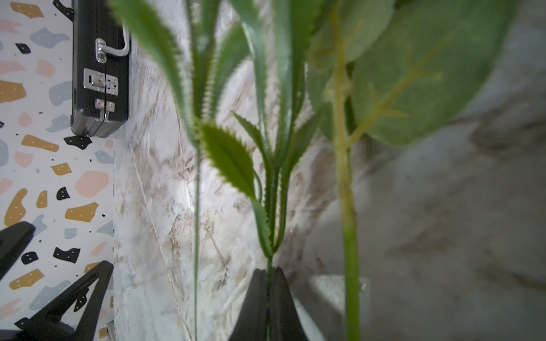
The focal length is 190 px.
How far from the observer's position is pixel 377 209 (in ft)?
0.232

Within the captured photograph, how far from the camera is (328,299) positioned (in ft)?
0.273

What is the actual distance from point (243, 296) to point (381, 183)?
0.105m

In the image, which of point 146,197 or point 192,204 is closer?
point 192,204

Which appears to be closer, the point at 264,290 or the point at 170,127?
the point at 264,290

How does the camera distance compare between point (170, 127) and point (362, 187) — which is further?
point (170, 127)

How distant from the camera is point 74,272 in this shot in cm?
42.1

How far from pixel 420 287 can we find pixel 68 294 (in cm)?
30.7

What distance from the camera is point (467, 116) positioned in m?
0.055

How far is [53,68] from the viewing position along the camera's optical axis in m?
0.409

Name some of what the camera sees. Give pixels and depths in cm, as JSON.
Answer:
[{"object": "closed black case", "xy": [99, 74], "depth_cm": 29.6}, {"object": "thicker rose stem", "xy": [346, 206], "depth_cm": 7.8}]

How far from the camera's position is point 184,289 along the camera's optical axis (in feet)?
0.584

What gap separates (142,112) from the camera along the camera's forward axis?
273 mm

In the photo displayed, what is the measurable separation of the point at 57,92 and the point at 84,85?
22.3 centimetres

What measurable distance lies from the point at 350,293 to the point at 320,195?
38mm

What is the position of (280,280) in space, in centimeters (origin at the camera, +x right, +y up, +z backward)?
(0.5, -4.5, -8.3)

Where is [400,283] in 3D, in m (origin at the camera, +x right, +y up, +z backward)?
(0.045, -0.037, -0.066)

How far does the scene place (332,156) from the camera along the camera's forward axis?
0.083m
